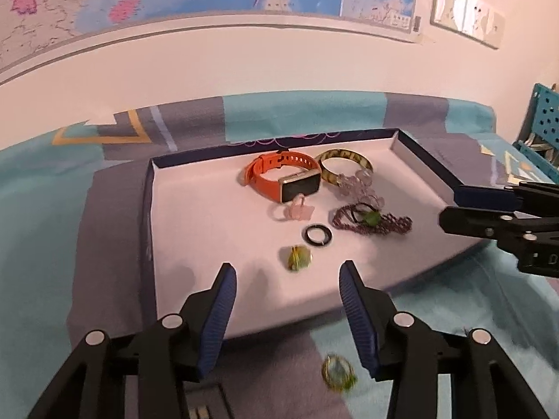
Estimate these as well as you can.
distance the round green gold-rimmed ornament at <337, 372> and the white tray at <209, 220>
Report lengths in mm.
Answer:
155 mm
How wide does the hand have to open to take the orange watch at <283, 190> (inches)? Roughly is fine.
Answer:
3 in
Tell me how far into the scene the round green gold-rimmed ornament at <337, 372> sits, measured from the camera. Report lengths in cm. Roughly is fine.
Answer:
14 cm
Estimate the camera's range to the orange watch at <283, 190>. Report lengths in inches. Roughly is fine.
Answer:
9 in
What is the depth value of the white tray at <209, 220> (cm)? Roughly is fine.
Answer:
22 cm
